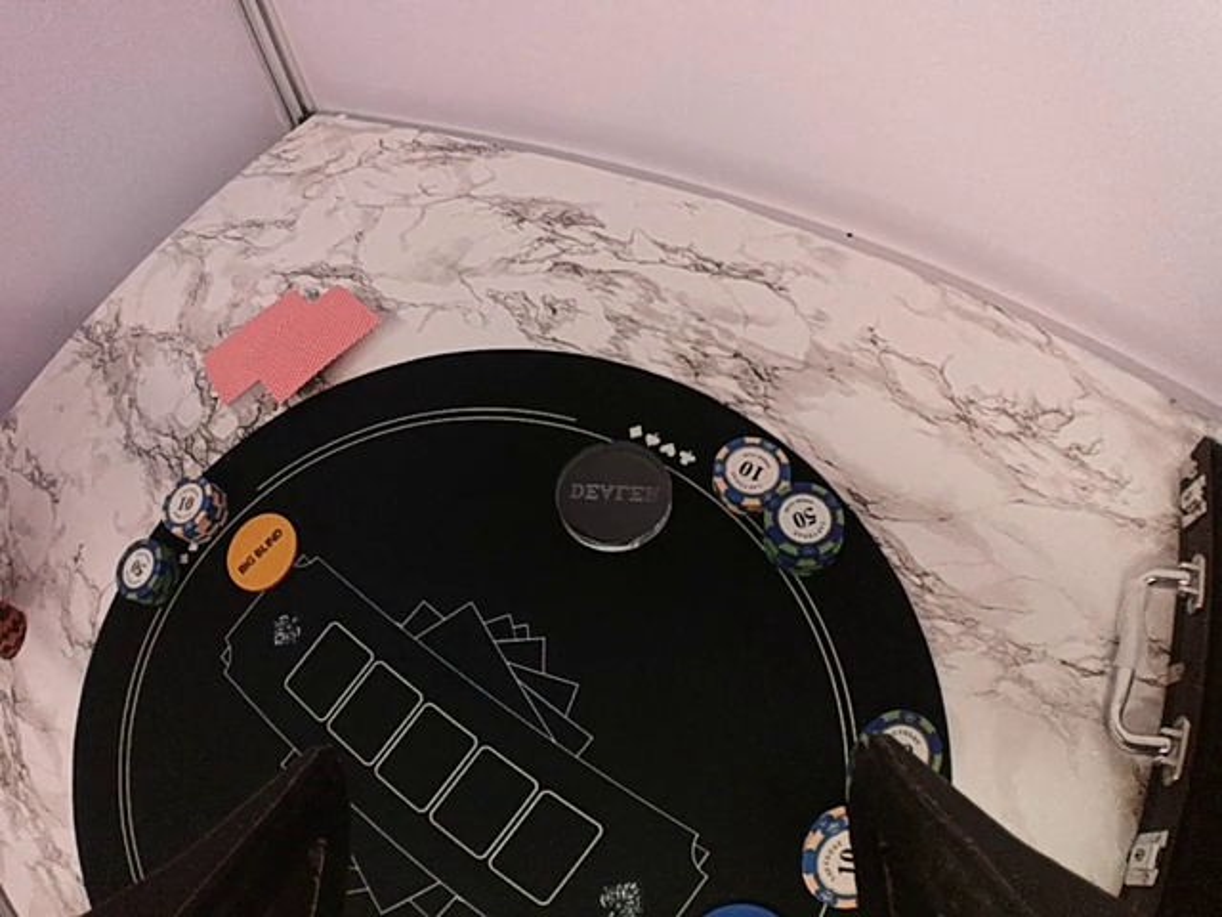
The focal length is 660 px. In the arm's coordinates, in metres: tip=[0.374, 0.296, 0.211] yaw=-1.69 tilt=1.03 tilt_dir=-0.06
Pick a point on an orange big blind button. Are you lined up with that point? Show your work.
Orange big blind button: at (260, 558)
Where the gripper would land, going straight down: (642, 818)
Gap right in the image ≈ -0.213 m
Gap up in the image ≈ 0.131 m
Image right, in the arm's axes = (cos(yaw), sin(yaw)) = (cos(-1.69), sin(-1.69)) = (-0.119, -0.993)
Image up, in the arm's axes = (-sin(yaw), cos(yaw)) = (0.993, -0.119)
Move = gap right × image right + gap up × image up = -0.213 × (-0.119, -0.993) + 0.131 × (0.993, -0.119) = (0.155, 0.196) m
Goal = tip + move = (0.374, 0.296) + (0.155, 0.196) = (0.529, 0.492) m
Length of the move = √(0.155² + 0.196²) = 0.250 m
Lined up (within 0.02 m)? 0.250 ≥ 0.02, so no
